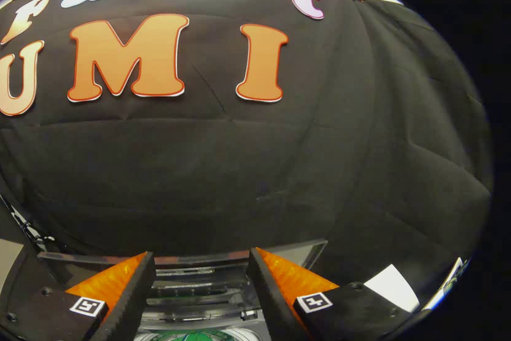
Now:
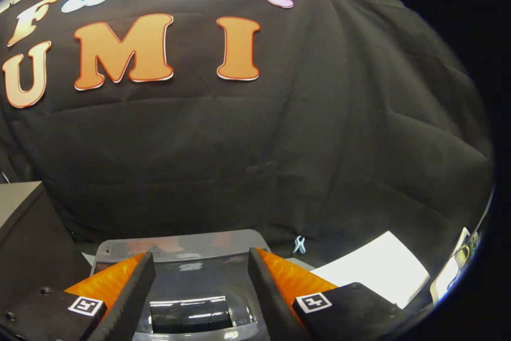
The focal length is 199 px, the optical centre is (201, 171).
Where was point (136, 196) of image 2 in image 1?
[134, 221]
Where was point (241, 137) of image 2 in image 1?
[255, 166]
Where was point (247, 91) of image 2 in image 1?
[266, 115]
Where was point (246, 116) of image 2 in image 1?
[263, 143]
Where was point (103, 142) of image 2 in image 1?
[100, 163]
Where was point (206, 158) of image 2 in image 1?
[214, 187]
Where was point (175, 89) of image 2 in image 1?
[185, 107]
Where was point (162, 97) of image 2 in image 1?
[170, 117]
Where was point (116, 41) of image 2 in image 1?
[118, 45]
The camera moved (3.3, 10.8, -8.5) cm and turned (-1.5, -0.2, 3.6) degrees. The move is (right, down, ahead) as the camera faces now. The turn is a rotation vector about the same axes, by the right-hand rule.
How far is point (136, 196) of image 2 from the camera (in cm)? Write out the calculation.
Same point in image 1: (134, 221)
Lens distortion: too large to triangulate
Depth by eye ≈ 87.9 cm
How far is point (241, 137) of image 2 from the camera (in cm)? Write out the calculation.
Same point in image 1: (255, 166)
Lens distortion: too large to triangulate
Depth by eye ≈ 81.1 cm
